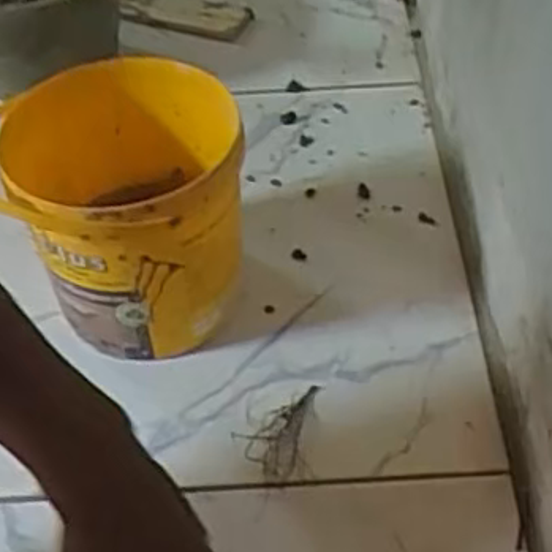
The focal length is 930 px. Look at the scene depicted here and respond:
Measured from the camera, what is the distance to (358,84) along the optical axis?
1.060m

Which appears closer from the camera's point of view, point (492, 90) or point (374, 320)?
point (492, 90)

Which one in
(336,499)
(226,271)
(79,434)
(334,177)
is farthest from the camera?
(334,177)

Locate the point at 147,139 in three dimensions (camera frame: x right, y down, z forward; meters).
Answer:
(-0.113, -0.120, 0.821)

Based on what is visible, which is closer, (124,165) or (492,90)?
(492,90)

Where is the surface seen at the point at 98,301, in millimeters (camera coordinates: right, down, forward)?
(-140, 20, 741)

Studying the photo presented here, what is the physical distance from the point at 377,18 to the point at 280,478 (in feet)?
2.232

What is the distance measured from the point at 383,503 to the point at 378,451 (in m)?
0.043

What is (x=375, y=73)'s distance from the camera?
111.2 centimetres

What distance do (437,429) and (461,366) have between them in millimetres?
69

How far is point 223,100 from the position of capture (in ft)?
2.549

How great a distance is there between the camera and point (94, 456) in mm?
411

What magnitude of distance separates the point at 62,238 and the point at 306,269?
0.941 ft

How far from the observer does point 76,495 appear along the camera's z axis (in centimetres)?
41.4

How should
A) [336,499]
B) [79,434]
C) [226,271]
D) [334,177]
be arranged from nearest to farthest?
[79,434]
[336,499]
[226,271]
[334,177]

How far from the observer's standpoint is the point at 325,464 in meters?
0.728

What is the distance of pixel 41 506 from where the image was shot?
28.01 inches

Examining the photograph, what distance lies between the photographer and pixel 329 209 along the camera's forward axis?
0.949 metres

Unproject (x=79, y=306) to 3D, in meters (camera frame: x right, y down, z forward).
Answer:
(-0.160, 0.024, 0.762)

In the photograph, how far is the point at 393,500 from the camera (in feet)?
2.329

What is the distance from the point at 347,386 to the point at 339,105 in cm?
39.0

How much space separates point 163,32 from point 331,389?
1.862ft

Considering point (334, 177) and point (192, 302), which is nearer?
point (192, 302)
